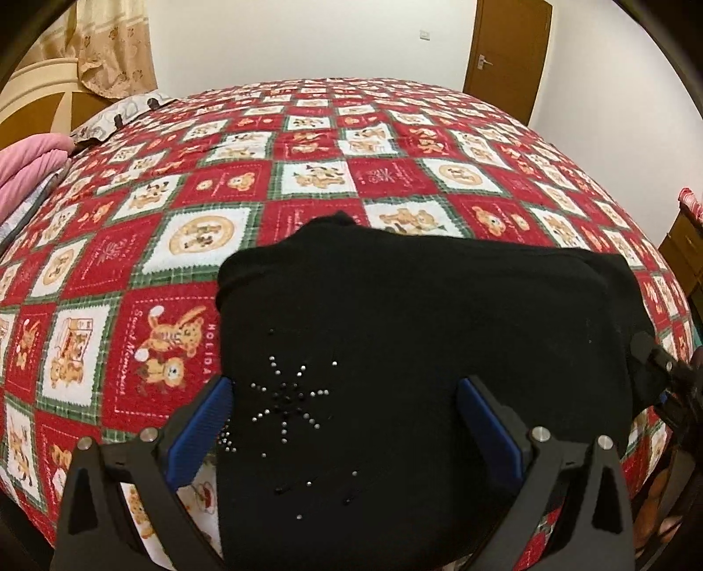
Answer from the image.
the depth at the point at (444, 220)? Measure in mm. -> approx. 213 mm
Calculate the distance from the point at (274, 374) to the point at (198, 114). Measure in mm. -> approx. 727 mm
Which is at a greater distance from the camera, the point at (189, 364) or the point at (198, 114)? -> the point at (198, 114)
